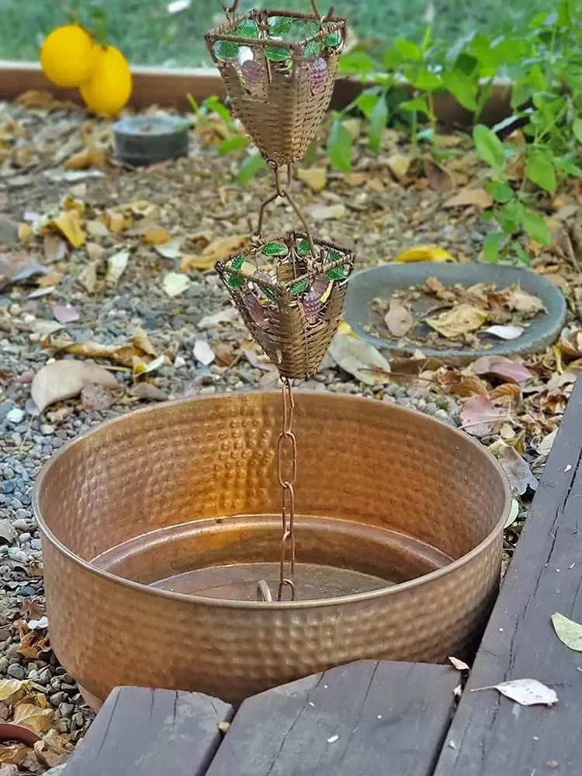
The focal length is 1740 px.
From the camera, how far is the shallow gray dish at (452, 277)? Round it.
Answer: 7 ft.
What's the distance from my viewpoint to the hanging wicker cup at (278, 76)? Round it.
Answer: 4 ft.
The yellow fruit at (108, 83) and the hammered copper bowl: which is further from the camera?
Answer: The yellow fruit.
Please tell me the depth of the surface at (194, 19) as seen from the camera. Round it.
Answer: 10 ft.
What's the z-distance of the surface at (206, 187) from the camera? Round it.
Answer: 8 ft.
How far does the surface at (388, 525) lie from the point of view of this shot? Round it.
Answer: 5 ft.
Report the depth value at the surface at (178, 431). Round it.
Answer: 5 ft.
